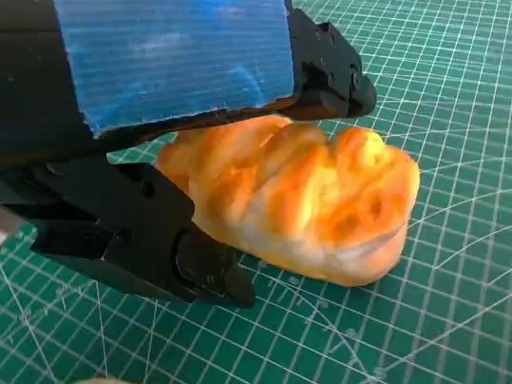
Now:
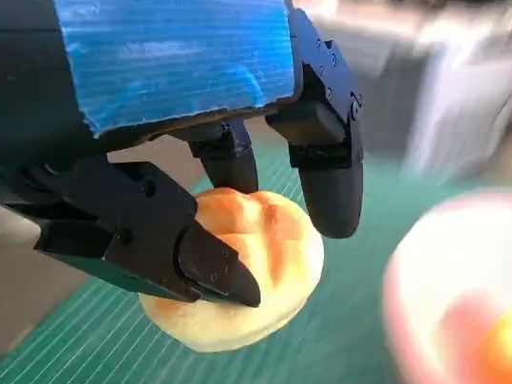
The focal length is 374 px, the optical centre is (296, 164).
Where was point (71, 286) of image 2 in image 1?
[12, 235]
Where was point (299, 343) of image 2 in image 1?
[354, 353]
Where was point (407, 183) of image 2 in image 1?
out of view
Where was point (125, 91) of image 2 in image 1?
on the gripper
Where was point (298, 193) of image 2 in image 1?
[362, 52]
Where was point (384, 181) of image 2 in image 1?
out of view
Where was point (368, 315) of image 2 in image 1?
[492, 290]
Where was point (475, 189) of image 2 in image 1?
out of view
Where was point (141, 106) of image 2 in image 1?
on the gripper
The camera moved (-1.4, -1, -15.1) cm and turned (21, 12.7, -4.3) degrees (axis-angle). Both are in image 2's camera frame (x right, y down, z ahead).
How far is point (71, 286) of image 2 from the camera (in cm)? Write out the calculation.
In image 1: (12, 235)
Lens distortion: small
With the camera's turn undone = (12, 235) rotated by (-21, -12.7, 4.3) degrees = (-233, 402)
Shift in x = -233 - 71 = -304 px
Pixels from centre = -233 - 296 = -529 px
Depth = (focal length × move right - pixels from centre × move ahead) / shift = (374 × (-1.4) - (-529) × (-15.1)) / (-304) = (-523.6 - 7987.9) / (-304) = -8511.5 / (-304) = 28.0 cm
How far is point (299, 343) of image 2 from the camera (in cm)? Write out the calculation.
In image 1: (354, 353)
Lens distortion: small
With the camera's turn undone = (354, 353) rotated by (-21, -12.7, 4.3) degrees = (250, 576)
Shift in y = 576 - 343 = 233 px
Pixels from centre = 576 - 164 = 412 px
Depth = (focal length × move down - pixels from centre × move ahead) / shift = (374 × (-1) - 412 × (-15.1)) / 233 = (-374 - (-6221.2)) / 233 = 5847.2 / 233 = 25.1 cm
